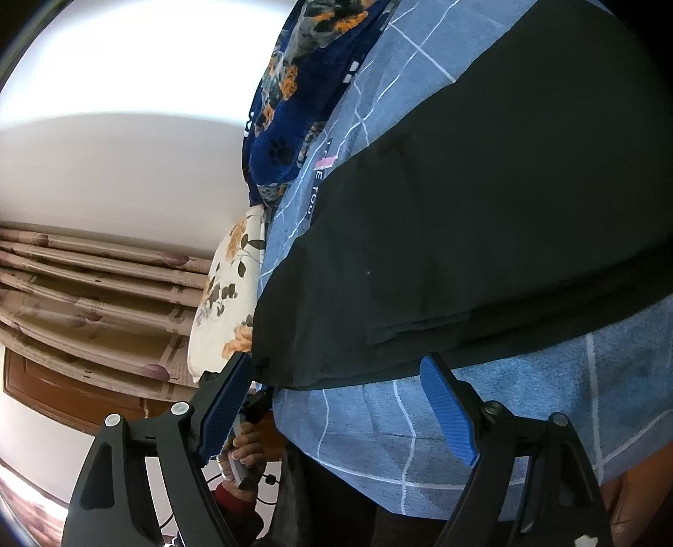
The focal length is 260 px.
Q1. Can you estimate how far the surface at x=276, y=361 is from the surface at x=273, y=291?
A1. Around 107 mm.

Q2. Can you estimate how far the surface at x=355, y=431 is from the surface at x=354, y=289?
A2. Around 122 mm.

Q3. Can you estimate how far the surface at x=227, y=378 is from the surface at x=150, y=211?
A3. Around 1148 mm.

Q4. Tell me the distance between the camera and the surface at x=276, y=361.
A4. Around 381 mm.

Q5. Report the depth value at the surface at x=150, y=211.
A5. Around 875 mm.

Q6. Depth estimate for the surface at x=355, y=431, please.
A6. Around 197 mm.

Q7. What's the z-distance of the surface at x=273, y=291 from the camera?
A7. Around 391 mm.

